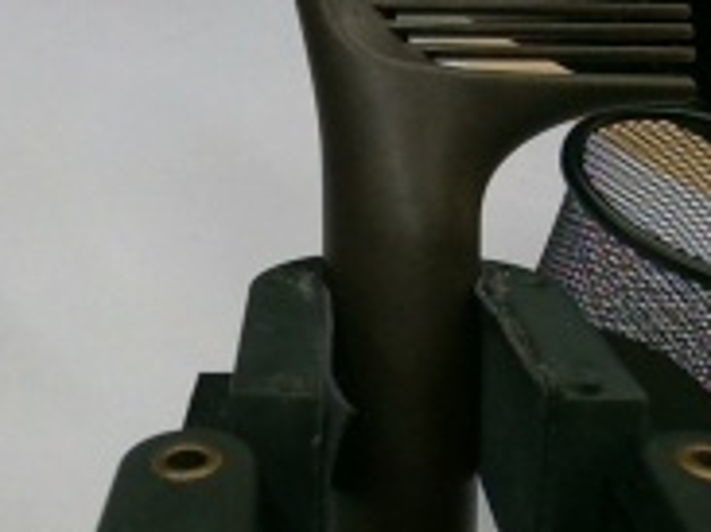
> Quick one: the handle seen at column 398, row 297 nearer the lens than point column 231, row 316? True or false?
True
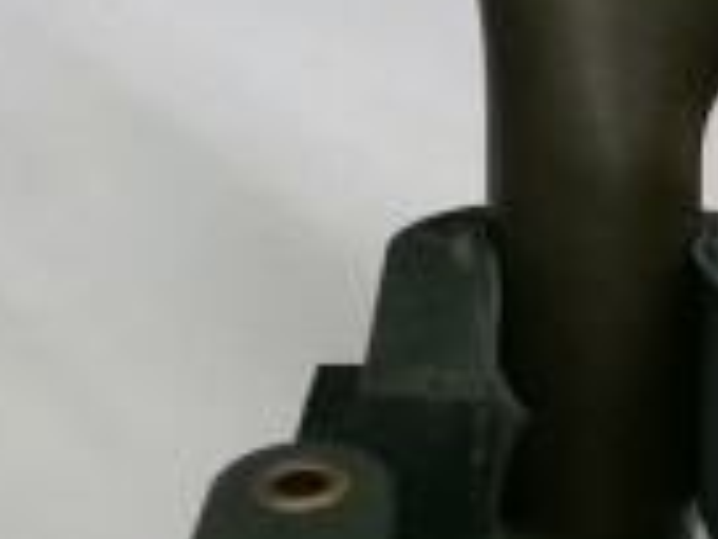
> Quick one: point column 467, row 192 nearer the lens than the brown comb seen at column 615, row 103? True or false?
False
